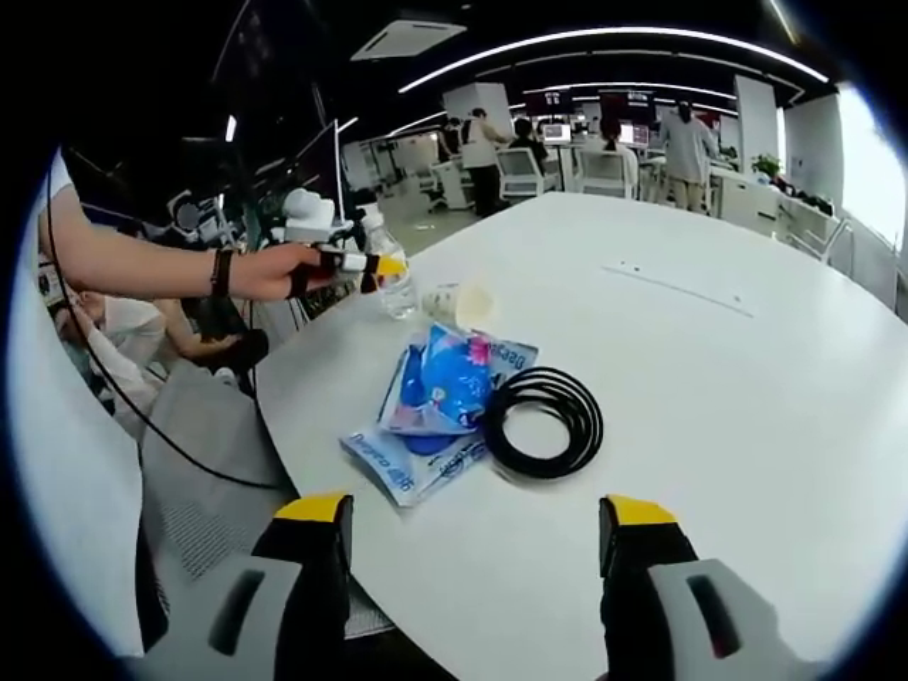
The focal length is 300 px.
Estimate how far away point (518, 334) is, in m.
0.396
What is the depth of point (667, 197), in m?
2.193
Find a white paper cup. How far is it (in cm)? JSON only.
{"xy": [461, 305], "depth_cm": 38.9}
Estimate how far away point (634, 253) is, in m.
0.521
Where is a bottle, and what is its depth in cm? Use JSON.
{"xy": [395, 290], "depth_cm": 45.4}
